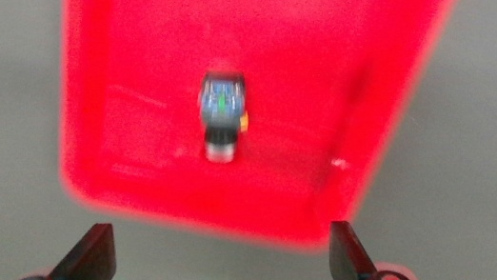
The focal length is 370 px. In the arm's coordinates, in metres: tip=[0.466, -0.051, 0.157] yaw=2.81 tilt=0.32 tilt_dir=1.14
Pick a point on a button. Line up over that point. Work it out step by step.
Button: at (222, 113)
Where the gripper would land: (238, 118)
Gap right in the image ≈ -0.012 m
Gap up in the image ≈ 0.004 m
Image right, in the arm's axes = (cos(yaw), sin(yaw)) = (cos(2.81), sin(2.81)) = (-0.946, 0.326)
Image up, in the arm's axes = (-sin(yaw), cos(yaw)) = (-0.326, -0.946)
Move = gap right × image right + gap up × image up = -0.012 × (-0.946, 0.326) + 0.004 × (-0.326, -0.946) = (0.010, -0.008) m
Target = tip + move = (0.466, -0.051) + (0.010, -0.008) = (0.476, -0.059) m
Length of the move = √(0.010² + (-0.008)²) = 0.013 m
Already lined up (within 0.02 m)? 0.013 < 0.02, so yes
